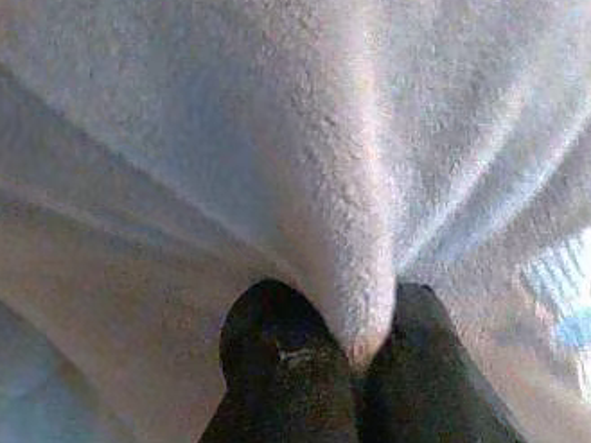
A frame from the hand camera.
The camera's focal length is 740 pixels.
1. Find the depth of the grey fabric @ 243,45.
Around 2.7 in.
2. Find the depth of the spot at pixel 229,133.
Around 2.9 in.
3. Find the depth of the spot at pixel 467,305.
Around 4.4 in.
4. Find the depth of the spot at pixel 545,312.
Around 4.7 in.
